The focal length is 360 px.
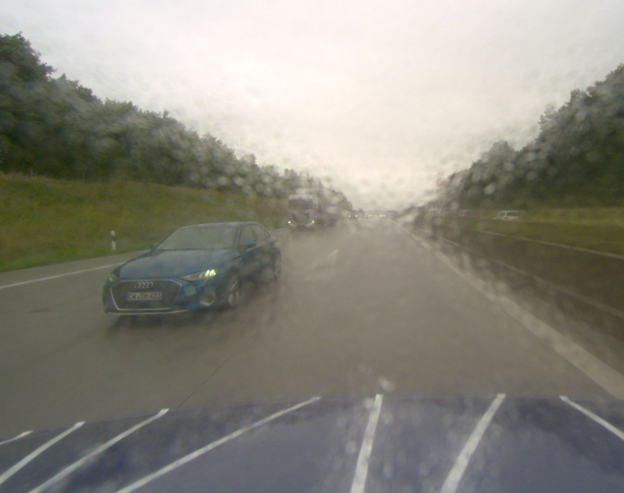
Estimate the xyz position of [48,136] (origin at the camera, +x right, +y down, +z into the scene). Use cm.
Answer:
(-2632, -1165, 4224)

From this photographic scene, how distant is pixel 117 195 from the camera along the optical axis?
33250mm

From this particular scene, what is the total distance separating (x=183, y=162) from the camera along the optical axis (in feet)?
226

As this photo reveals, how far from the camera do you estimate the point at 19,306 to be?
8.63 metres

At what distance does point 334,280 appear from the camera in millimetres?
9040

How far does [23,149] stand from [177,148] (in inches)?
1015

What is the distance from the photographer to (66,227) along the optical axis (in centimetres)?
2215

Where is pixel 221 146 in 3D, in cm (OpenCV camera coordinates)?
(-1894, -2248, 8349)

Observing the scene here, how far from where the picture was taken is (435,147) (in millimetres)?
24095

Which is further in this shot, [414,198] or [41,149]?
[41,149]

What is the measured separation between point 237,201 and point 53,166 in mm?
21642

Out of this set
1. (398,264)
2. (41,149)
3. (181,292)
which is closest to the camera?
(181,292)

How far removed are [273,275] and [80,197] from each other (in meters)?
25.2

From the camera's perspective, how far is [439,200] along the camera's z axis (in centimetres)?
2468

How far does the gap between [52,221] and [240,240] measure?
20621 millimetres

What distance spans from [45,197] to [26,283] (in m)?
17.6

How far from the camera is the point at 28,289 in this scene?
10.7 m

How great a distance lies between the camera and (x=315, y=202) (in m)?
32.8

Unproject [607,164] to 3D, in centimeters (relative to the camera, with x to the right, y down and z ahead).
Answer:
(5395, -1463, 5538)

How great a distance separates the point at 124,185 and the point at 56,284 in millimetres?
28340

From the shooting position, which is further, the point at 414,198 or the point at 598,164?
the point at 598,164

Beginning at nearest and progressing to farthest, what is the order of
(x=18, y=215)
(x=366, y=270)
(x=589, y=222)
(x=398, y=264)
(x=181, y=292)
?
1. (x=181, y=292)
2. (x=366, y=270)
3. (x=398, y=264)
4. (x=18, y=215)
5. (x=589, y=222)

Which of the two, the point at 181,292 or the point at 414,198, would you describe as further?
the point at 414,198
